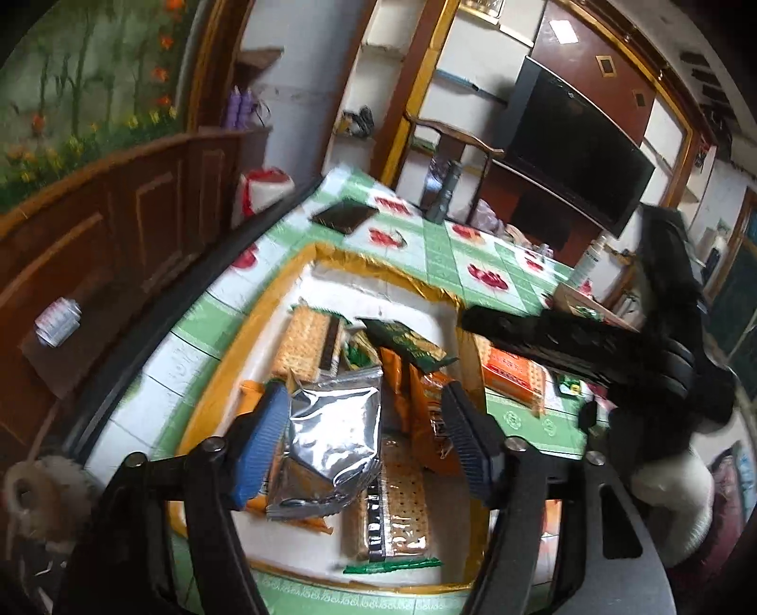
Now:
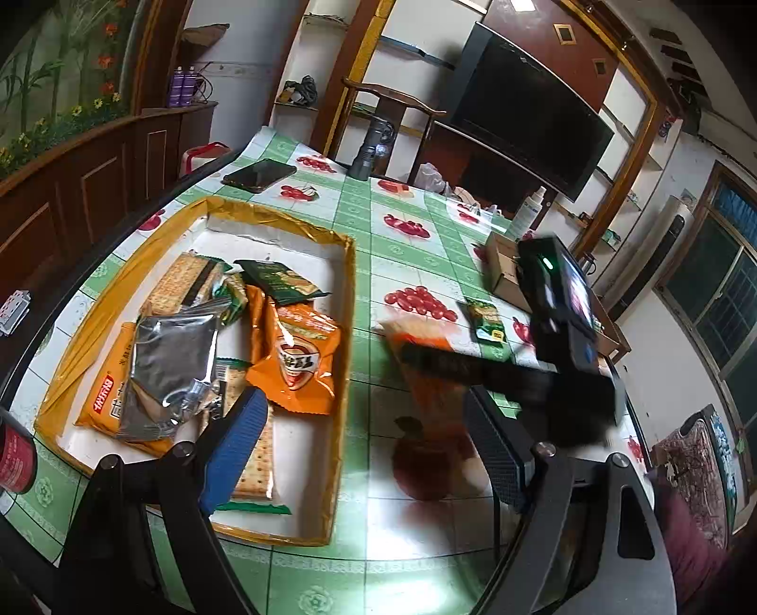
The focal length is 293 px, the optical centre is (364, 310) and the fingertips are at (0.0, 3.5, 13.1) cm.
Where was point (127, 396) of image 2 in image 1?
[281, 475]
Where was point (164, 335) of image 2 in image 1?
[325, 410]
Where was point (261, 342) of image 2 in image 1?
[407, 409]
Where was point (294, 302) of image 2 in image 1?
[435, 369]
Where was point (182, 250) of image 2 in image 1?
[294, 300]
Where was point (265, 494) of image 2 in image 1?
[423, 552]
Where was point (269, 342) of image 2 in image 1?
[421, 412]
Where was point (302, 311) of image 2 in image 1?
[440, 378]
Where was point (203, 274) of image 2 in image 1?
[331, 333]
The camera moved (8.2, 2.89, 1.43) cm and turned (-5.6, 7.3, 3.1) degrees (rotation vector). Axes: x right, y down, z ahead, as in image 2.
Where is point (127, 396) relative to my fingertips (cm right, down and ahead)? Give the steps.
Same point in image 1: (281, 475)
Lens distortion: too large to triangulate
Depth ≈ 12.3 cm
Right of the camera ≈ -13.8 cm
Down from the camera ≈ 5.0 cm
Offset = (right, down, depth) - fingertips = (-13.8, 5.0, 12.3) - (0.0, 3.5, 13.1) = (-13.8, 1.5, -0.8) cm
Between the fingers? no
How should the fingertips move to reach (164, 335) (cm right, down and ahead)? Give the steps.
Same point in image 1: (325, 410)
Lens distortion: too large to triangulate
Depth ≈ 15.1 cm
Right of the camera ≈ -12.4 cm
Down from the camera ≈ 1.6 cm
Offset = (right, down, depth) - fingertips = (-12.4, 1.6, 15.1) - (0.0, 3.5, 13.1) = (-12.4, -1.9, 2.0) cm
Between the fingers? no
